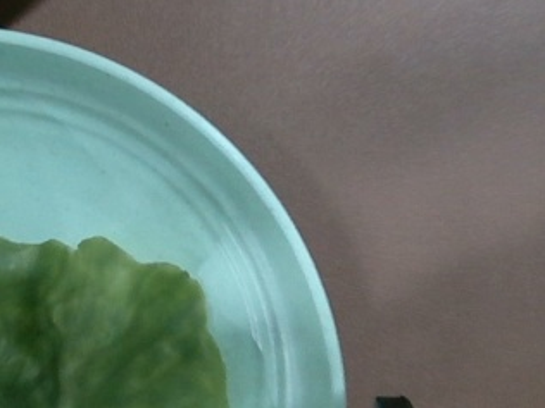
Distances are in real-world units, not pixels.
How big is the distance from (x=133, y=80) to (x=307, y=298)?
0.246 feet

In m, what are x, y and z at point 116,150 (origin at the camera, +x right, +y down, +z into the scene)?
(-0.045, -0.015, 0.189)

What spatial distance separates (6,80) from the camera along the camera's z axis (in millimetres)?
177

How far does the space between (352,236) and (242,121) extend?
0.156 feet

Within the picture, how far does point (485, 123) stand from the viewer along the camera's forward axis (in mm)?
200

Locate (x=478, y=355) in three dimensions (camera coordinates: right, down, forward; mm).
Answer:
(62, 45, 209)

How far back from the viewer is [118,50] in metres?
0.191

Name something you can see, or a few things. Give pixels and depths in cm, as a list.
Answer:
- lettuce (57, 386): 19.0 cm
- mint plate (269, 264): 18.8 cm

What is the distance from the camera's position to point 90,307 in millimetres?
188

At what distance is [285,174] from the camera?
0.199 meters

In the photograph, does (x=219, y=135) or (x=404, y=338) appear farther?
(x=404, y=338)

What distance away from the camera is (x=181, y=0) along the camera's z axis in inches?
7.53

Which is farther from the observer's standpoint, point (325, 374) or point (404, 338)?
point (404, 338)

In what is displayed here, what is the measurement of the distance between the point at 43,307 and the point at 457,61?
14.0cm

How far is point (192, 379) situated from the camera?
0.191 metres

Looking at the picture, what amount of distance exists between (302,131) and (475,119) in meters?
0.051

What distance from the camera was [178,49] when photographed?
193mm

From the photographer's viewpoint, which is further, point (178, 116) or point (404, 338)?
point (404, 338)
